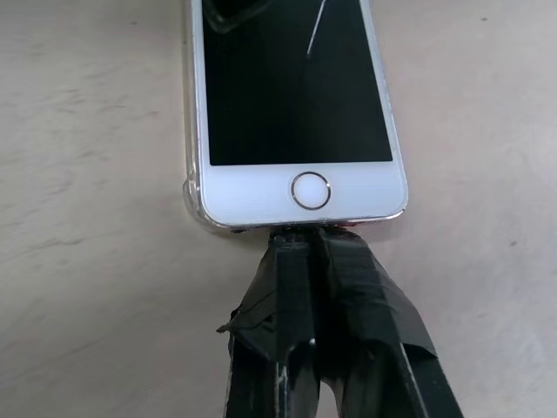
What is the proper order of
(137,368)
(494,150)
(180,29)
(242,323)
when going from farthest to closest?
1. (494,150)
2. (180,29)
3. (137,368)
4. (242,323)

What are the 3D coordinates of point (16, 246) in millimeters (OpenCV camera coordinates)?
(-64, 9, 84)

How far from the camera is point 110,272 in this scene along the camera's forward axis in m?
0.087

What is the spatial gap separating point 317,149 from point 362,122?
0.019m

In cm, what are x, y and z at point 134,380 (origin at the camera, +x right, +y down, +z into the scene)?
(-3.4, 4.2, 8.3)

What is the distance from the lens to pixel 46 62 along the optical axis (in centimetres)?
9.6

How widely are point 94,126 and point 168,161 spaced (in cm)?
2.2

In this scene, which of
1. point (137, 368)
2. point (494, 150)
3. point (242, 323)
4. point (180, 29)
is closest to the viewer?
point (242, 323)

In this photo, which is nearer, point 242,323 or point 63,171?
point 242,323

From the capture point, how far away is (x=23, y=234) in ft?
0.278

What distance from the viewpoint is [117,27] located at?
10.2cm

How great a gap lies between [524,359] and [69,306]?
5.51 inches

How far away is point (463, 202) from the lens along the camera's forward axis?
122 mm

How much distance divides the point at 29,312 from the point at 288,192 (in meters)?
0.070

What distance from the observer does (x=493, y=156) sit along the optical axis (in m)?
0.130

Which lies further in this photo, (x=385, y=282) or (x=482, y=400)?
(x=482, y=400)

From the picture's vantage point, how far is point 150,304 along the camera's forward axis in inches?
3.46

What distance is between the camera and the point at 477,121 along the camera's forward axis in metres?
0.131

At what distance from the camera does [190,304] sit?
90 millimetres

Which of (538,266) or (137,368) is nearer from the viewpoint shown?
(137,368)

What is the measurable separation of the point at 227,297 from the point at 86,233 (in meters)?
0.040

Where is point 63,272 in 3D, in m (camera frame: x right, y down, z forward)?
(-0.053, 0.016, 0.085)

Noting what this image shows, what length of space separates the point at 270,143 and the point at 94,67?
0.056 meters
